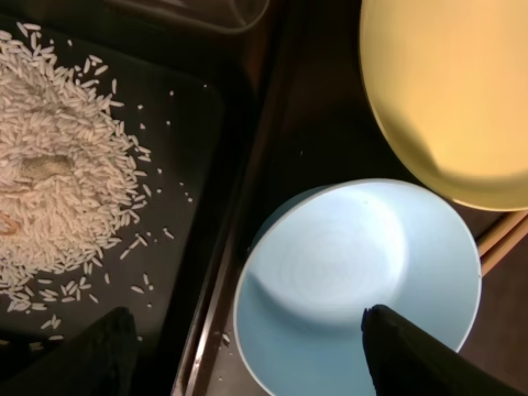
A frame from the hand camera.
To be in line with the light blue bowl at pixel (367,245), the fingertips should slide three inches to the right.
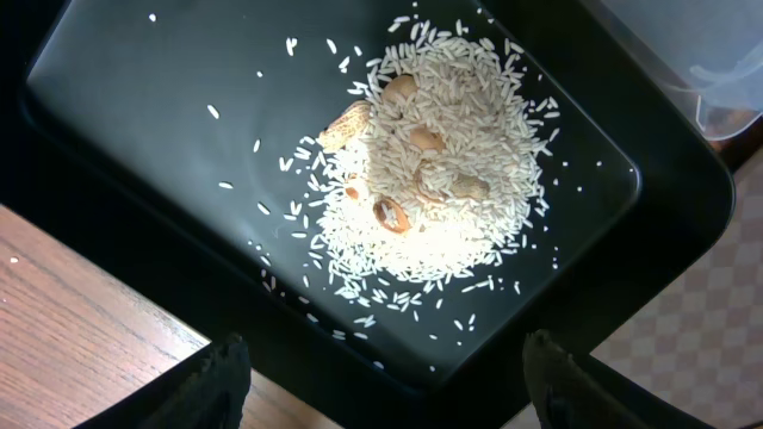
To be in line with the black tray at pixel (194,278), the fingertips should slide three inches to the left.
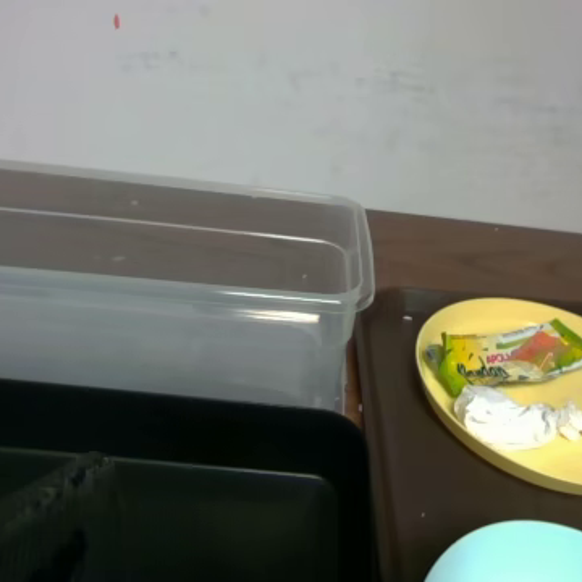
To be in line with the large brown serving tray at pixel (442,493), the fingertips should slide two inches to the right.
